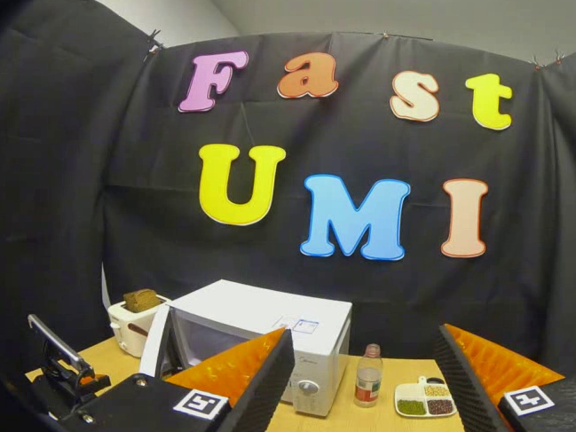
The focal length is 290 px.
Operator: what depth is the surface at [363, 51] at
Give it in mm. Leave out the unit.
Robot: 897
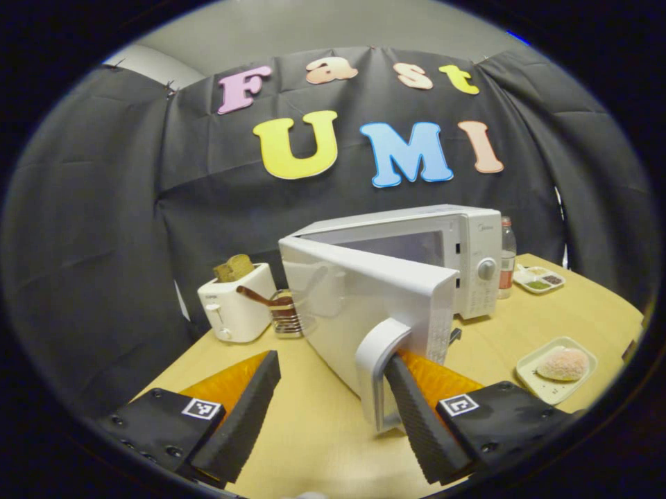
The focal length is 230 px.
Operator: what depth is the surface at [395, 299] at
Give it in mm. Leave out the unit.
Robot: 138
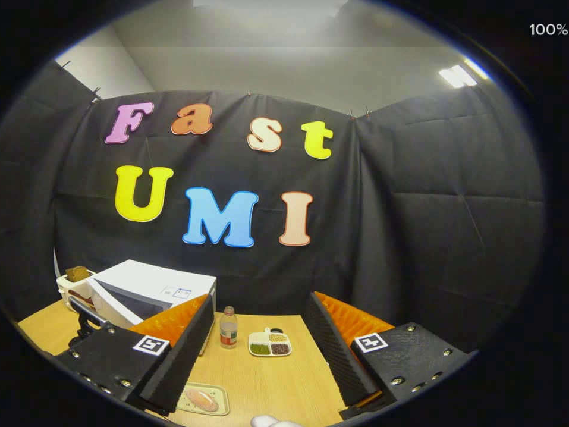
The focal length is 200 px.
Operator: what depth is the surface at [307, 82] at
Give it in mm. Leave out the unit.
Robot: 1526
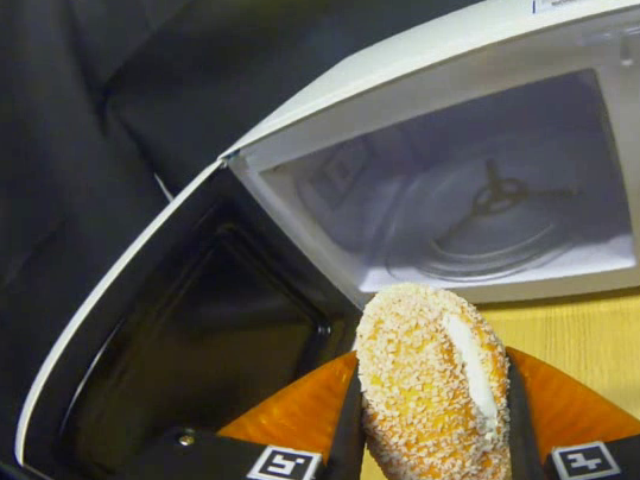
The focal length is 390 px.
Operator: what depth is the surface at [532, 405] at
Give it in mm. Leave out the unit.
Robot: 90
